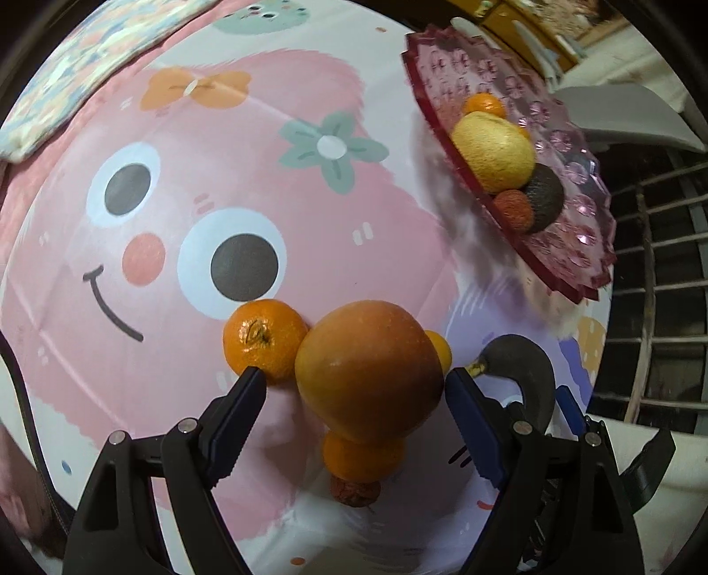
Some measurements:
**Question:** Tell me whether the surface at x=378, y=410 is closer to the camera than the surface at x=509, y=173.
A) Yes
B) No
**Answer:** A) Yes

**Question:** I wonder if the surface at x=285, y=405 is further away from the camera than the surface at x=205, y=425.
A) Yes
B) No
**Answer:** A) Yes

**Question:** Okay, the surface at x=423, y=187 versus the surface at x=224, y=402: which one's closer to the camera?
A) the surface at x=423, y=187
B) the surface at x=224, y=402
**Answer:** B) the surface at x=224, y=402

